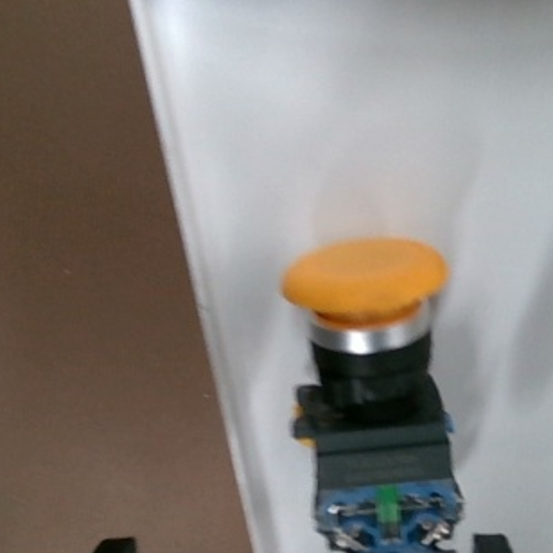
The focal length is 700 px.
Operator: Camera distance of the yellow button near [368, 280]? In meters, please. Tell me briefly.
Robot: The estimated depth of the yellow button near [368, 280] from the camera is 0.160 meters.
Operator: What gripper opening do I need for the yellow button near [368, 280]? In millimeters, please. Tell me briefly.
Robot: The width across the yellow button near [368, 280] works out to 39 millimeters.
